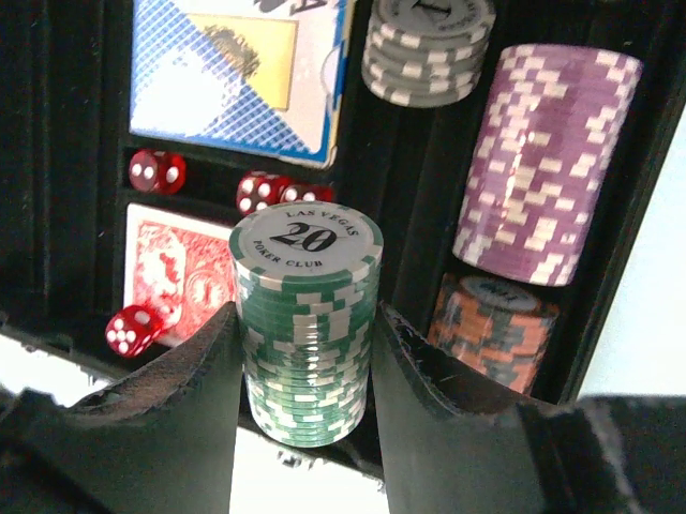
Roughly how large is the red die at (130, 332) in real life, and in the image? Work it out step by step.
Real size ≈ 2.4 cm
Opposite edges: (113, 349), (152, 311)
Apparent size = √((152 - 113)² + (349 - 311)²) = 54 px
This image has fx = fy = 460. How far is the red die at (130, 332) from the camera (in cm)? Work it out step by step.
Distance from the camera = focal length × real size / apparent size = 460 × 2.4 / 54 = 20.4 cm
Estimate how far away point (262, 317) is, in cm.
11.7
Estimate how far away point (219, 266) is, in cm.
20.2
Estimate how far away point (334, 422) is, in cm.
13.5
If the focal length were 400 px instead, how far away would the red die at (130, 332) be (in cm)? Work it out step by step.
Distance from the camera = focal length × real size / apparent size = 400 × 2.4 / 54 = 17.8 cm
